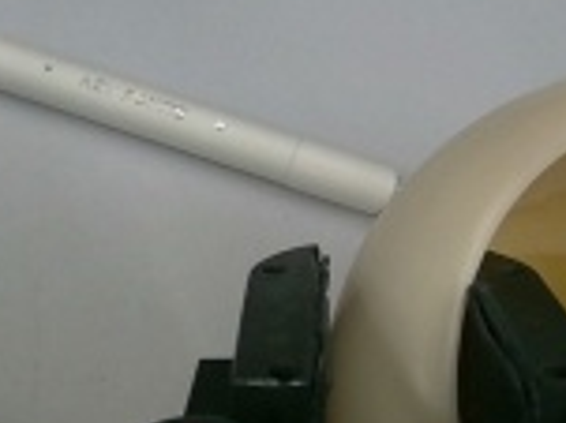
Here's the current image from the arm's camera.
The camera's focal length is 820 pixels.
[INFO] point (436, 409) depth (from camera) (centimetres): 7
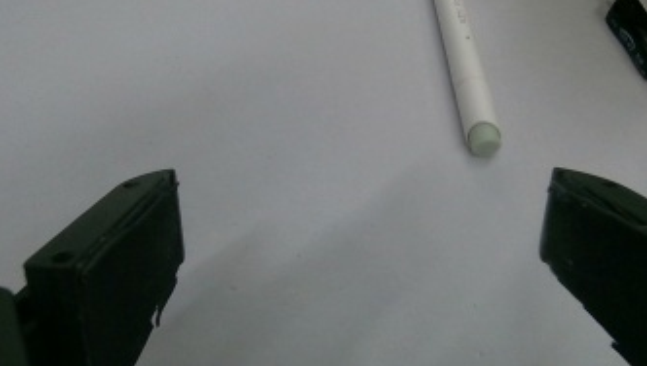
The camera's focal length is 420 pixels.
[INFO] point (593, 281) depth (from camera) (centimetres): 8
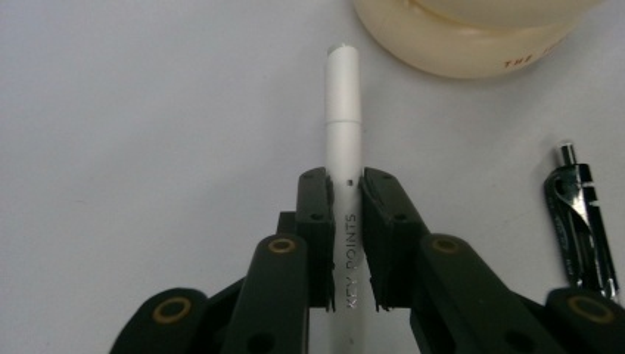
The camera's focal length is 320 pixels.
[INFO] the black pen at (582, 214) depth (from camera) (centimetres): 13
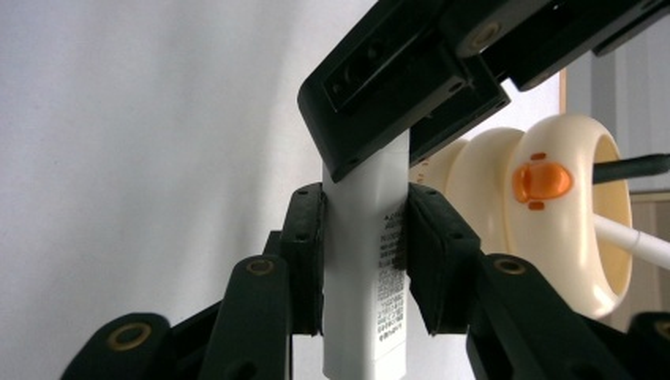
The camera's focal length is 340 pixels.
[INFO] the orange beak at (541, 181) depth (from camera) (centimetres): 14
